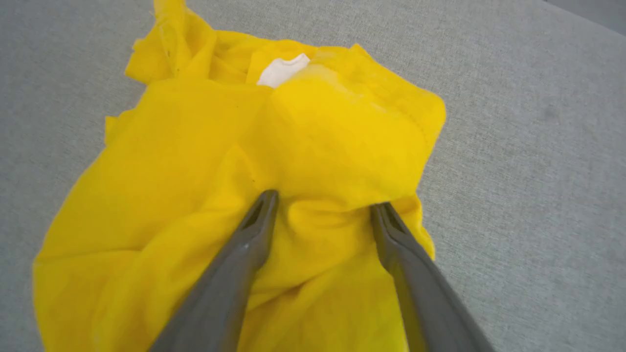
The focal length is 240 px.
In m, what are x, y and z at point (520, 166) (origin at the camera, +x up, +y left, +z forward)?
(0.005, -0.129, 0.146)

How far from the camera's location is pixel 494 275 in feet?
0.428

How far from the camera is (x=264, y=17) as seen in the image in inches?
6.75

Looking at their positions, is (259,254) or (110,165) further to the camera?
(110,165)

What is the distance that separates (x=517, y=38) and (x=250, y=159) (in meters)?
0.219

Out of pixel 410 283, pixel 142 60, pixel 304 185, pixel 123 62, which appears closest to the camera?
pixel 410 283

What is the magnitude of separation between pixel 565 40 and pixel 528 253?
0.177 metres

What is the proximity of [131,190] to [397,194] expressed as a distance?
11.4cm

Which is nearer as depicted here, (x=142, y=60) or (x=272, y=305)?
(x=272, y=305)

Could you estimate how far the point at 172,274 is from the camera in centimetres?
8.3

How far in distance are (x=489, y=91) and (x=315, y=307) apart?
0.569 feet

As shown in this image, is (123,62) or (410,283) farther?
(123,62)

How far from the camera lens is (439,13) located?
7.04 inches

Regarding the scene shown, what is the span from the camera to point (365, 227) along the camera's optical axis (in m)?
0.104

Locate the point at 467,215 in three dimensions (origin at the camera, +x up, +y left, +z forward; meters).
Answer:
(-0.024, -0.090, 0.138)

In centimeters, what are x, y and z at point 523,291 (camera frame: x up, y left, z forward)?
(-6.5, -11.7, 12.9)

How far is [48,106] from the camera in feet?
0.509

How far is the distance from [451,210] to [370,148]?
86mm

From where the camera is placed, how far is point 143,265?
0.084 m

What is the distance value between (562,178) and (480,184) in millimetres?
56

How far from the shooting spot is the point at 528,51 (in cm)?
17.3

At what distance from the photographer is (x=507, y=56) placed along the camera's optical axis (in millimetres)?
170

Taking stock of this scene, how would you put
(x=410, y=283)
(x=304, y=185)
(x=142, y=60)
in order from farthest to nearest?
(x=142, y=60)
(x=304, y=185)
(x=410, y=283)
